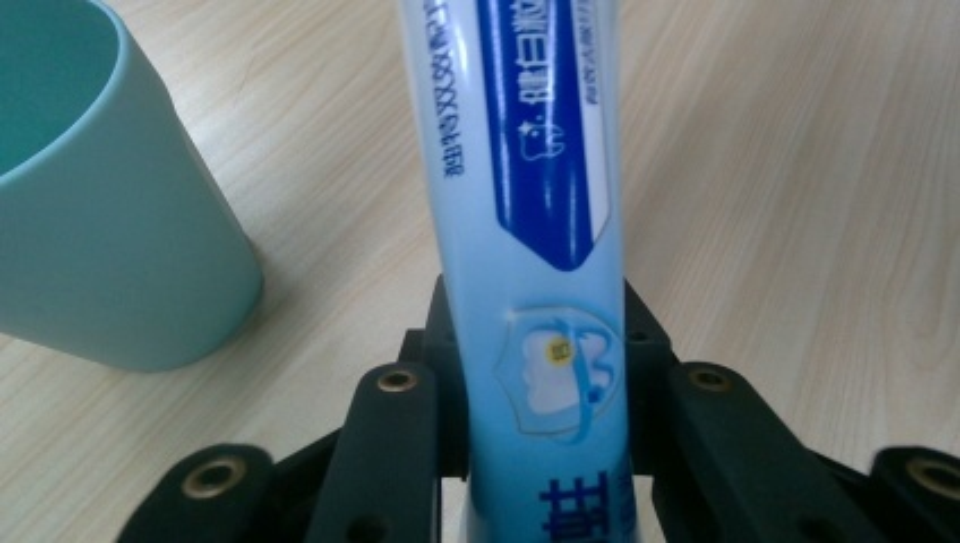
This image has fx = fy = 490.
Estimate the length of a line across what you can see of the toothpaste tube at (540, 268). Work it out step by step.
Actual size ≈ 2.4 cm
Edge pixels: (445, 272), (621, 266)
Size in pixels = √((621 - 445)² + (272 - 266)²) = 176 px
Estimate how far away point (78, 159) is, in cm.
10.8
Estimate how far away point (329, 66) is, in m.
0.273
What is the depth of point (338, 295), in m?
0.199
